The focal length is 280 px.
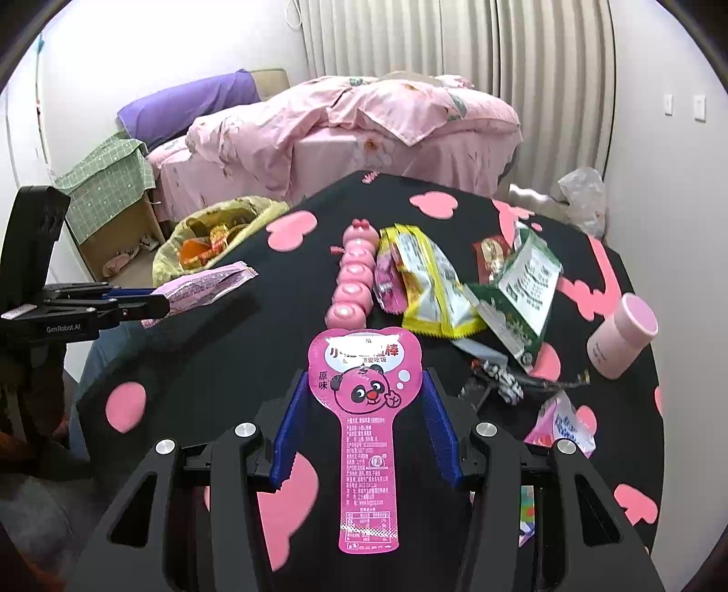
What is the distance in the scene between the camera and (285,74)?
191.2cm

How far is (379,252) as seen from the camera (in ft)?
0.907

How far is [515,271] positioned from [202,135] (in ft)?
3.311

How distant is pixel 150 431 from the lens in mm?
155

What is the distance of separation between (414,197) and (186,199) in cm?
127.6

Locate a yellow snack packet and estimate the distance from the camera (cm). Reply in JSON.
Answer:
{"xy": [428, 292], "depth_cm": 21.7}

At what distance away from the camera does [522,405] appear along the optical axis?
0.177 m

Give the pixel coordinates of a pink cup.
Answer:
[624, 337]

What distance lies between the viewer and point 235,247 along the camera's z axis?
1.059 feet

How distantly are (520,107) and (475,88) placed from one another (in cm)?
36.2

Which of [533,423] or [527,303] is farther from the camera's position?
[527,303]

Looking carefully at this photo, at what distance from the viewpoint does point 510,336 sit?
0.198 meters

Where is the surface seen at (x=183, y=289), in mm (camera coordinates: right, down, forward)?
(-149, -14, 196)

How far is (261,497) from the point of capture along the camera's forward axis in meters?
0.134

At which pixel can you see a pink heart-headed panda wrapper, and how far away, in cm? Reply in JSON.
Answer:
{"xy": [364, 456], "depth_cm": 9.0}

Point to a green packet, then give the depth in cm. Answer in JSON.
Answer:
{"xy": [523, 292], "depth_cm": 21.6}

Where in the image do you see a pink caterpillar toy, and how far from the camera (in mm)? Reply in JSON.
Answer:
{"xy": [355, 278], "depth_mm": 240}

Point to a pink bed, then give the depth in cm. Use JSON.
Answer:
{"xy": [367, 127], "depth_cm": 50.8}

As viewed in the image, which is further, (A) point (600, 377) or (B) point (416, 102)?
(B) point (416, 102)

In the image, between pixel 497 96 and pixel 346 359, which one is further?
pixel 497 96

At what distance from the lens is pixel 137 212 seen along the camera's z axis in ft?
4.468

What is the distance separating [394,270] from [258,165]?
574 mm

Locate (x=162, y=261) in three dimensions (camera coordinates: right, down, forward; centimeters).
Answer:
(-31.9, -7.1, 35.5)
